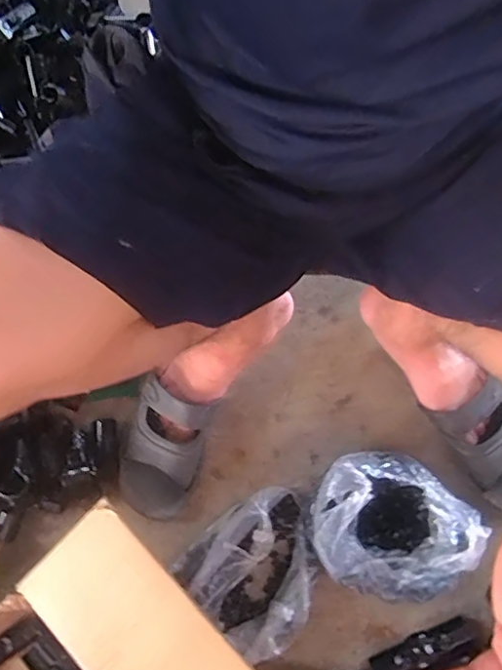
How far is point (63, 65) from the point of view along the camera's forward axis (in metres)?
0.85

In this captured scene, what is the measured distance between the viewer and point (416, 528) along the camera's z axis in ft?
2.22

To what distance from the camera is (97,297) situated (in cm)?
41.7

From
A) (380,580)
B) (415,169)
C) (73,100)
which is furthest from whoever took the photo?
(73,100)

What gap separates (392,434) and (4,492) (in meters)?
0.49

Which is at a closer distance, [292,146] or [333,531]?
[292,146]

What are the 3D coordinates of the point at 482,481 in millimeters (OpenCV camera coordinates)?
(304, 192, 714)

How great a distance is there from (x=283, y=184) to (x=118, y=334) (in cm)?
18.7

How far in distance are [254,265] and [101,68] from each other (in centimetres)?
22.6

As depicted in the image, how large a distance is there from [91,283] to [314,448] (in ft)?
1.45

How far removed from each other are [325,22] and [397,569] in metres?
0.59

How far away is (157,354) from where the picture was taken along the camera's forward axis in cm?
52.2

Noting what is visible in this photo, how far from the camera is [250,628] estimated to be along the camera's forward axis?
66.7cm

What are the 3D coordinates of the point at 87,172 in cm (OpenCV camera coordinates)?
(-12.5, -12.4, 42.2)

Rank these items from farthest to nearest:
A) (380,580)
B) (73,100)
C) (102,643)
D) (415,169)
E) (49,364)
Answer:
1. (73,100)
2. (380,580)
3. (102,643)
4. (415,169)
5. (49,364)

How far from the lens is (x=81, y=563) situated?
0.59 meters

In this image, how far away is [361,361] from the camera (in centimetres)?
78.9

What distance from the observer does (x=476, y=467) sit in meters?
0.71

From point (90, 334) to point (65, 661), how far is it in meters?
0.46

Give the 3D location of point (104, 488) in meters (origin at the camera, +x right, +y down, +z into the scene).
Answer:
(-0.193, 0.202, 0.723)

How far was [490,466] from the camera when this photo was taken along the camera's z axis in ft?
2.31

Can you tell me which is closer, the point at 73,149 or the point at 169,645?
the point at 73,149
